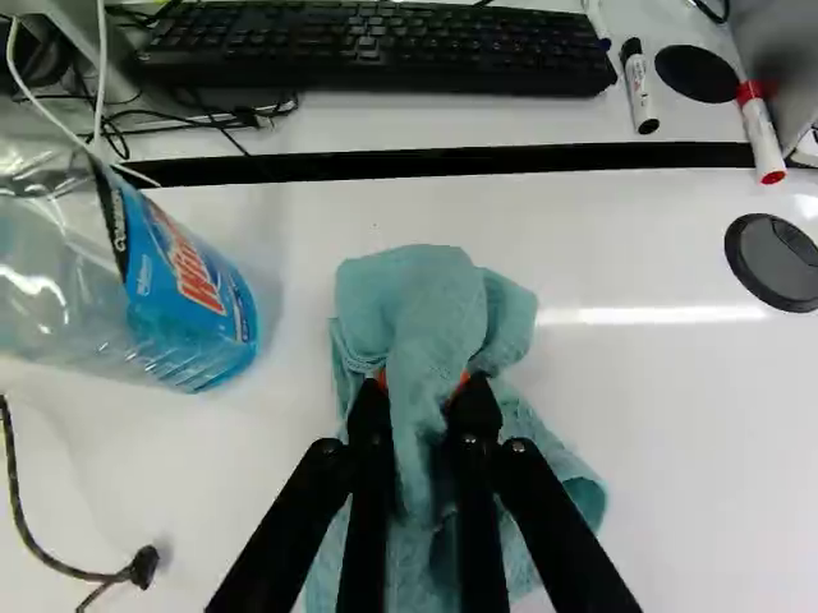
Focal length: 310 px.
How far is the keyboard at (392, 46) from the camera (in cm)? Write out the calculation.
Real span: about 42.2 cm
Opposite edges: (146, 41), (606, 52)
Span in the image = sqrt((606 - 146)^2 + (52 - 41)^2) = 460 px
Depth = focal length * real span / span in the image = 310 * 42.2 / 460 = 28.4 cm
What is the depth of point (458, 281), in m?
0.14
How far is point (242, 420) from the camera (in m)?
0.20
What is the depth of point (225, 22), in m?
0.28
